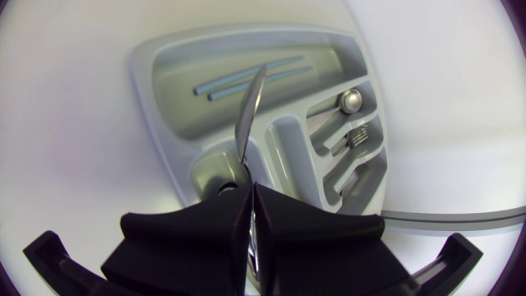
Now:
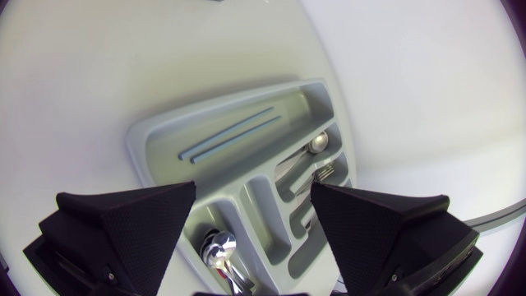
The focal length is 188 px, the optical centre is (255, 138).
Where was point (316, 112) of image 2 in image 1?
[347, 69]
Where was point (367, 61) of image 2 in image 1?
[396, 29]
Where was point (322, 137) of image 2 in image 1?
[356, 97]
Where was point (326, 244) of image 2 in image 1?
hidden
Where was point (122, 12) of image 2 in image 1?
out of view
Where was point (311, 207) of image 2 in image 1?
[344, 174]
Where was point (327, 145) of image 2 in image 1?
[361, 106]
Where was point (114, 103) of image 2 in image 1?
[124, 37]
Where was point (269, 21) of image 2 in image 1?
out of view
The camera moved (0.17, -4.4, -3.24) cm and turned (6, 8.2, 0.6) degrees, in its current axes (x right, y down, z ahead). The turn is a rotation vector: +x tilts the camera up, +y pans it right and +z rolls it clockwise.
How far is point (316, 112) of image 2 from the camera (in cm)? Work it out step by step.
Match in image 1: (347, 69)
Lens distortion: too large to triangulate
Depth by eye ≈ 37.7 cm
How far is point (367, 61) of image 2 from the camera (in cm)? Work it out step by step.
Match in image 1: (396, 29)
Lens distortion: too large to triangulate
Depth by eye ≈ 51.6 cm
